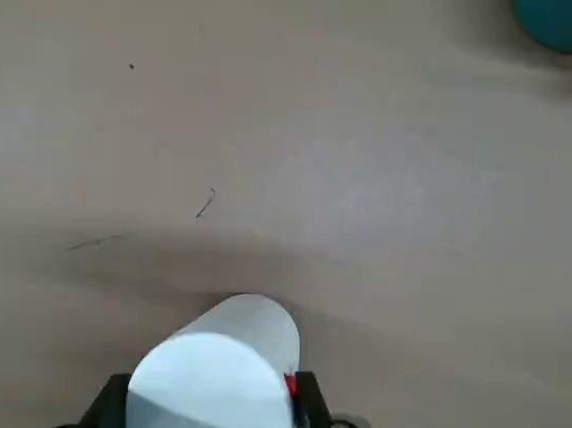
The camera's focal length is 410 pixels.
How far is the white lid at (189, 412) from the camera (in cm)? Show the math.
True size ≈ 5.3 cm
Endpoints: (126, 412), (291, 412)
Size in the image = 291 − 126 = 165 px
Distance = focal length × true size ÷ size in the image = 410 × 5.3 ÷ 165 = 13.2 cm
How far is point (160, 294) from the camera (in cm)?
25.1
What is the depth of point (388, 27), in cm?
23.4
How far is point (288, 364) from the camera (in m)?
0.148
